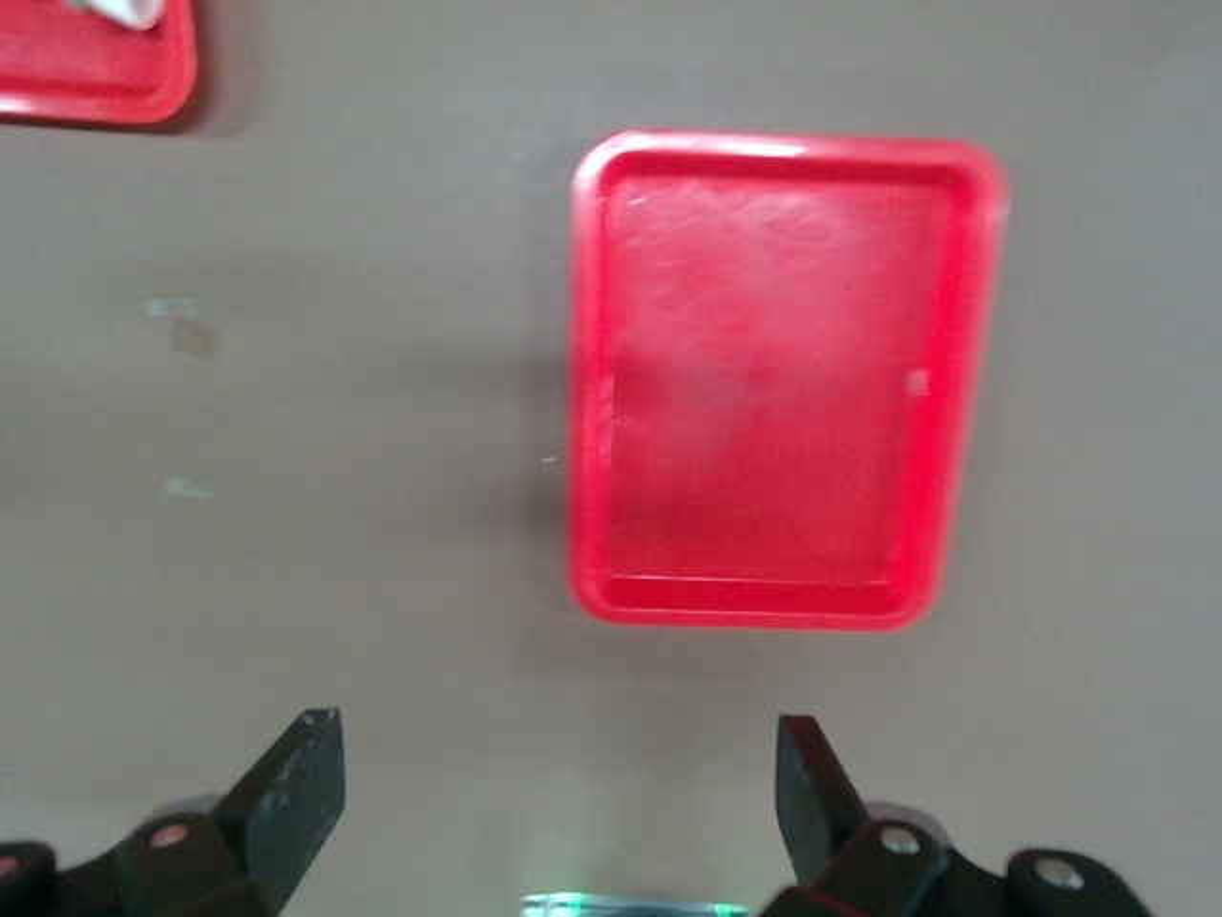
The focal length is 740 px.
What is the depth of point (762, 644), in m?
0.57
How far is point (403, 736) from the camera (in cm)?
60.3
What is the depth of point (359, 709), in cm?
59.6
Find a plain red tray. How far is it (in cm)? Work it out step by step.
Position in the image: (778, 329)
Edges: (779, 625), (792, 136)
Size in the image = sqrt((792 - 779)^2 + (625 - 136)^2) = 489 px
Actual size ≈ 33.0 cm
Depth = focal length * actual size / size in the image = 740 * 33.0 / 489 = 49.9 cm
